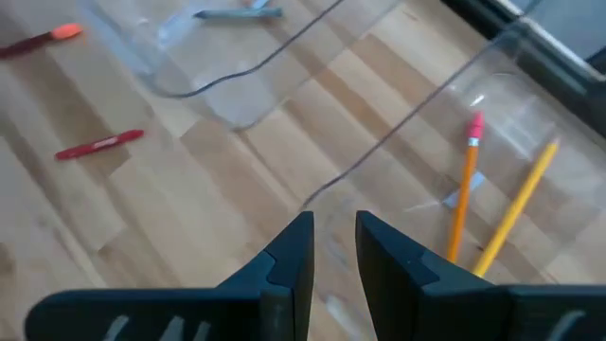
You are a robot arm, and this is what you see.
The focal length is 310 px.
Moving left or right — which one takes the gripper toward the yellow pencil near (545, 157)?
=> right
Can you say whether moving the gripper left would take it away from the orange pencil near (476, 127)? Return a boolean.
=> true
